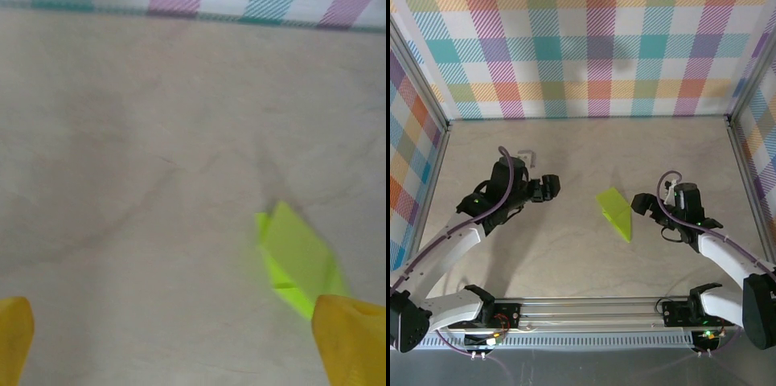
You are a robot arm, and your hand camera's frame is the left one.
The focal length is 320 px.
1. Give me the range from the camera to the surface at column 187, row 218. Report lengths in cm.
The surface at column 187, row 218 sits about 35.7cm away.
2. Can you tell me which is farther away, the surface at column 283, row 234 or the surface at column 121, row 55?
Probably the surface at column 121, row 55.
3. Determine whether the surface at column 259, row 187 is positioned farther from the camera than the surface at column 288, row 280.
yes
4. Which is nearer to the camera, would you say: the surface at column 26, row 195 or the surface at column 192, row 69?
The surface at column 26, row 195 sits closer.
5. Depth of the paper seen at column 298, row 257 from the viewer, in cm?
35.5cm from the camera.
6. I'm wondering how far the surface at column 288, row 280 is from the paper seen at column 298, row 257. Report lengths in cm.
Around 2.7cm, point to point.
